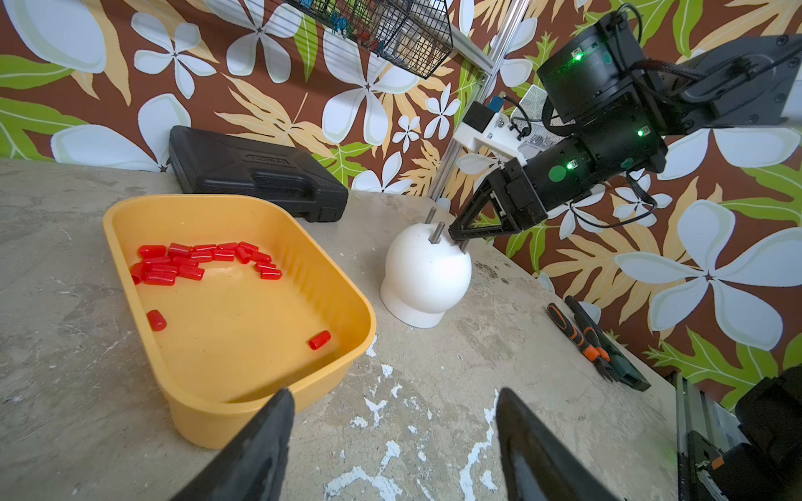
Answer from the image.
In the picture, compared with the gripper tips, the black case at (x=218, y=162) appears higher.
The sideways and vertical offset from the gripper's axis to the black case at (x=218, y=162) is 249 mm left and 8 mm up.
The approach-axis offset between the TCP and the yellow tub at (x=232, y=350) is 121 mm.
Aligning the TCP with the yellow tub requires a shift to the left.
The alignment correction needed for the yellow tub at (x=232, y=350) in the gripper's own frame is 147 mm left and 103 mm down.
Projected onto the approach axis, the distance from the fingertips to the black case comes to 336 mm.
